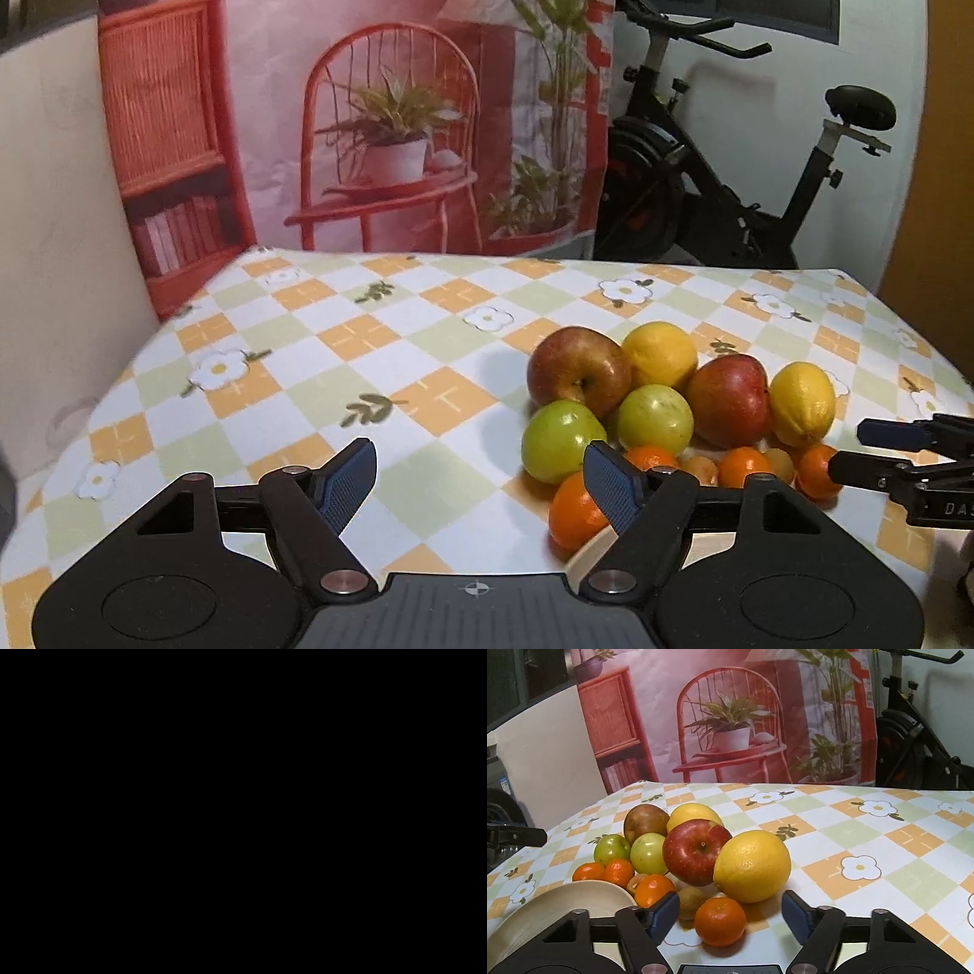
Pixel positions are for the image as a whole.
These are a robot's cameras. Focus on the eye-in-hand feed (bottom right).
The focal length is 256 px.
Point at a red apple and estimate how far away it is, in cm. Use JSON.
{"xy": [697, 851], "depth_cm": 21.9}
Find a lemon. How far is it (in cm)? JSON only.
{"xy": [752, 867], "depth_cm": 18.2}
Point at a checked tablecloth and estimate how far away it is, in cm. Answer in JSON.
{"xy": [861, 836], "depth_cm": 26.1}
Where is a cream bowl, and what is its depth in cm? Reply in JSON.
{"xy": [554, 904], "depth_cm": 22.0}
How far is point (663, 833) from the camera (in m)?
0.292
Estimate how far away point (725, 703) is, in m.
0.857
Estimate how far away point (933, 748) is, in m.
0.797
